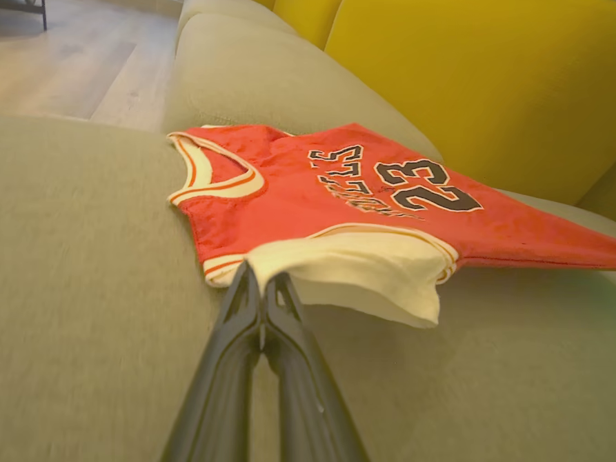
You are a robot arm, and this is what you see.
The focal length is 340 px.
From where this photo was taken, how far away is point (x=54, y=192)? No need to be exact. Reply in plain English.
The camera is 0.21m from point (x=54, y=192).

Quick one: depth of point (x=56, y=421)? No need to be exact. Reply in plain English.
About 0.12m from the camera.

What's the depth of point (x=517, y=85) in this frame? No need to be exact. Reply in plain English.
0.65m from the camera.

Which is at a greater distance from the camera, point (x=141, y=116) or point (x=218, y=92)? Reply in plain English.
Point (x=141, y=116) is the more distant one.

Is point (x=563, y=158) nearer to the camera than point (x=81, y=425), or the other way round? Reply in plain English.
The closer one is point (x=81, y=425).

